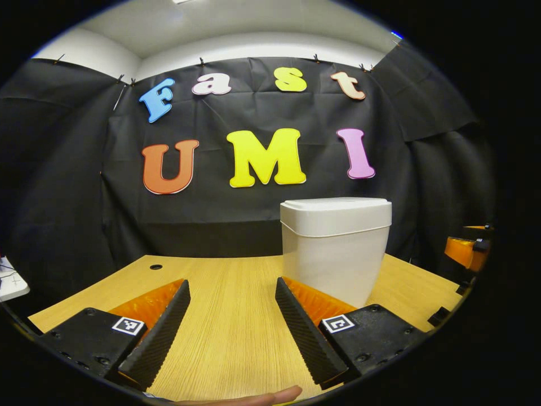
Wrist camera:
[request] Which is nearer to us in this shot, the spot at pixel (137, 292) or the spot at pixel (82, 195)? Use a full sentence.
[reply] Looking at the spot at pixel (137, 292) and the spot at pixel (82, 195), what sits nearer the lens is the spot at pixel (137, 292).
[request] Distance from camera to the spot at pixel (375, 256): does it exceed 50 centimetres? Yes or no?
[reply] No.
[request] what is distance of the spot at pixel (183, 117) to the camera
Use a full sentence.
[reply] The spot at pixel (183, 117) lies at roughly 81.6 centimetres from the camera.
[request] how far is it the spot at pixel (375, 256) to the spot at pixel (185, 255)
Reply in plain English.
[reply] Straight-line distance, the spot at pixel (375, 256) to the spot at pixel (185, 255): 80.1 centimetres.
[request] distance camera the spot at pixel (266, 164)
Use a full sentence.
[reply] From the lens, the spot at pixel (266, 164) is about 86.3 centimetres away.
